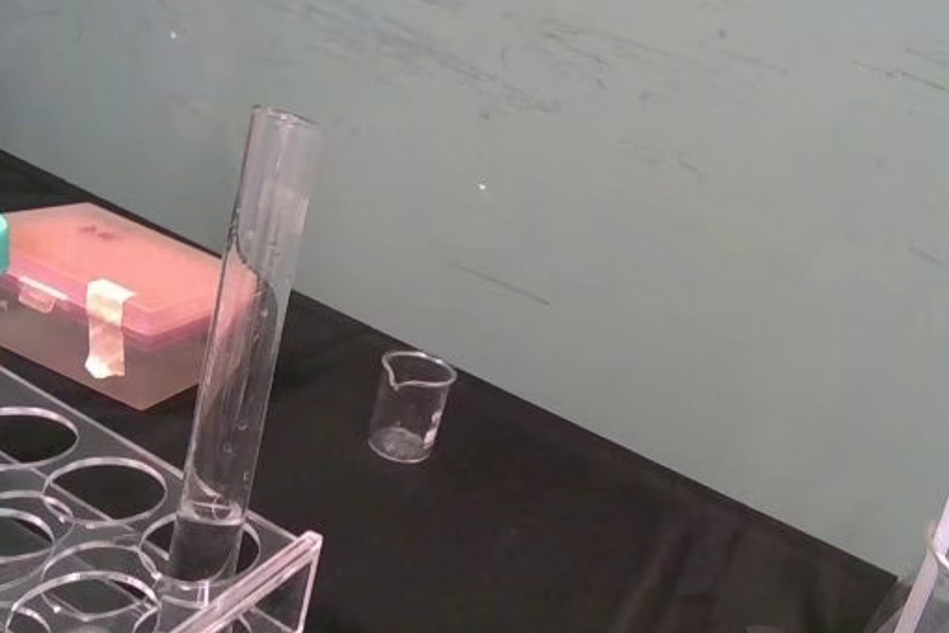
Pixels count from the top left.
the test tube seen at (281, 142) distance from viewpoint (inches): 7.4
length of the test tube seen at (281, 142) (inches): 5.2
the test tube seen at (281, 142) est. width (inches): 0.7
